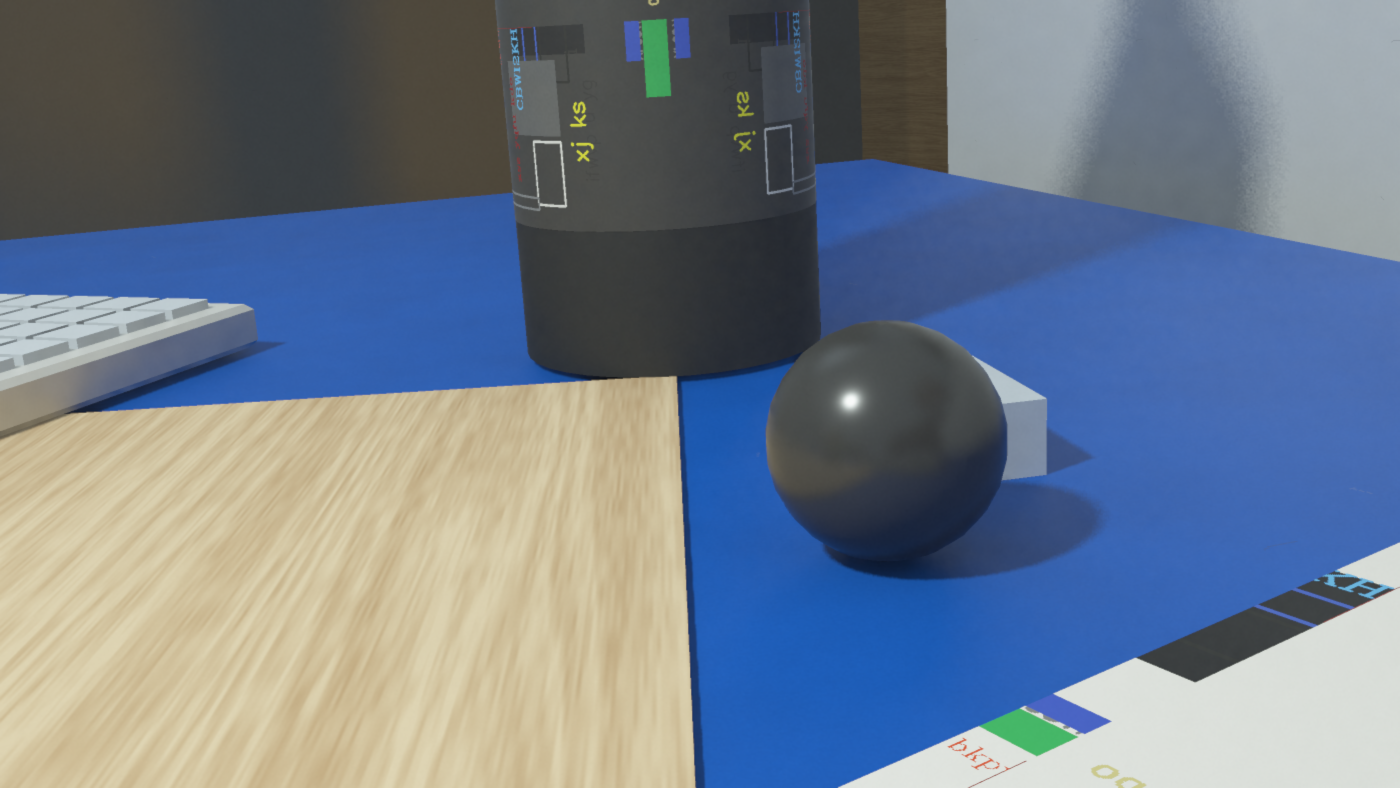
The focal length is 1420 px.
1. How much more remote from the camera is point (333, 257) than the ball near (886, 440) (m)? Tell me briefly.
0.405m more distance.
2. how far away is point (634, 399) from the camera in this shot
[m] Tell me briefly.
0.366m from the camera.
3. I want the one farther from the camera, point (1040, 453) or point (783, 371). Tell me briefly.
Point (783, 371) is deeper.
4. what is distance of point (236, 325) to the camera
[m] Tell me briefly.
About 0.445m from the camera.
5. I want to know how far point (333, 257) is from the ball near (886, 440). [m] Tell me briefly.
It's about 0.455m.
6. Point (1057, 726) closer than 0.1m to the lens? Reply YES or NO.
NO.
7. Q: distance between point (236, 325) and point (766, 361) (m)? Tell me briefly.
I'd say 0.172m.
8. Depth to point (766, 361), please. [m] Tell me briefly.
It's 0.394m away.
